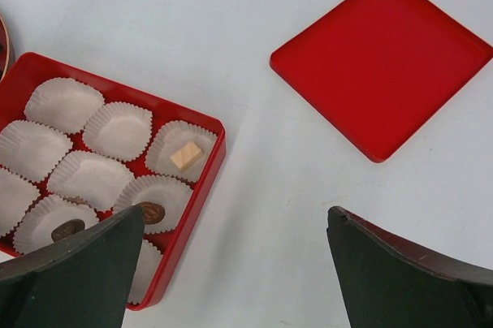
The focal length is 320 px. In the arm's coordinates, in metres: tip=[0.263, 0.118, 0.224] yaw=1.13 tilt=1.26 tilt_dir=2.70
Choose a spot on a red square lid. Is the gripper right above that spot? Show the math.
Red square lid: pixel (385, 58)
Spot straight below the gripper: (237, 262)
Gap right in the picture ≈ 0.204 m
Gap up in the picture ≈ 0.264 m
Picture right, in the arm's axes = (cos(yaw), sin(yaw)) = (cos(1.13), sin(1.13)) = (0.427, 0.904)
Picture up, in the arm's axes = (-sin(yaw), cos(yaw)) = (-0.904, 0.427)
Move = gap right × picture right + gap up × picture up = 0.204 × (0.427, 0.904) + 0.264 × (-0.904, 0.427) = (-0.152, 0.297) m
Target = tip + move = (0.263, 0.118) + (-0.152, 0.297) = (0.111, 0.415) m
Length of the move = √((-0.152)² + 0.297²) = 0.334 m
Lined up (within 0.02 m)? 0.334 ≥ 0.02, so no
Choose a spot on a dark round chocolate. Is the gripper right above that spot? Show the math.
Dark round chocolate: pixel (153, 210)
Spot straight below the gripper: (237, 262)
Gap right in the picture ≈ -0.090 m
Gap up in the picture ≈ 0.053 m
Picture right, in the arm's axes = (cos(yaw), sin(yaw)) = (cos(1.13), sin(1.13)) = (0.427, 0.904)
Picture up, in the arm's axes = (-sin(yaw), cos(yaw)) = (-0.904, 0.427)
Move = gap right × picture right + gap up × picture up = -0.090 × (0.427, 0.904) + 0.053 × (-0.904, 0.427) = (-0.086, -0.059) m
Target = tip + move = (0.263, 0.118) + (-0.086, -0.059) = (0.177, 0.059) m
Length of the move = √((-0.086)² + (-0.059)²) = 0.104 m
Lined up (within 0.02 m)? 0.104 ≥ 0.02, so no
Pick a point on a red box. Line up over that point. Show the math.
Red box: pixel (2, 107)
Spot straight below the gripper: (237, 262)
Gap right in the picture ≈ -0.261 m
Gap up in the picture ≈ 0.162 m
Picture right, in the arm's axes = (cos(yaw), sin(yaw)) = (cos(1.13), sin(1.13)) = (0.427, 0.904)
Picture up, in the arm's axes = (-sin(yaw), cos(yaw)) = (-0.904, 0.427)
Move = gap right × picture right + gap up × picture up = -0.261 × (0.427, 0.904) + 0.162 × (-0.904, 0.427) = (-0.258, -0.167) m
Target = tip + move = (0.263, 0.118) + (-0.258, -0.167) = (0.005, -0.049) m
Length of the move = √((-0.258)² + (-0.167)²) = 0.307 m
Lined up before moving (within 0.02 m)? 0.307 ≥ 0.02, so no
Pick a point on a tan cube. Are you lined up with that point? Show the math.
Tan cube: pixel (187, 156)
Spot straight below the gripper: (237, 262)
Gap right in the picture ≈ -0.056 m
Gap up in the picture ≈ 0.115 m
Picture right, in the arm's axes = (cos(yaw), sin(yaw)) = (cos(1.13), sin(1.13)) = (0.427, 0.904)
Picture up, in the arm's axes = (-sin(yaw), cos(yaw)) = (-0.904, 0.427)
Move = gap right × picture right + gap up × picture up = -0.056 × (0.427, 0.904) + 0.115 × (-0.904, 0.427) = (-0.128, -0.002) m
Target = tip + move = (0.263, 0.118) + (-0.128, -0.002) = (0.135, 0.116) m
Length of the move = √((-0.128)² + (-0.002)²) = 0.128 m
Lined up (within 0.02 m)? 0.128 ≥ 0.02, so no
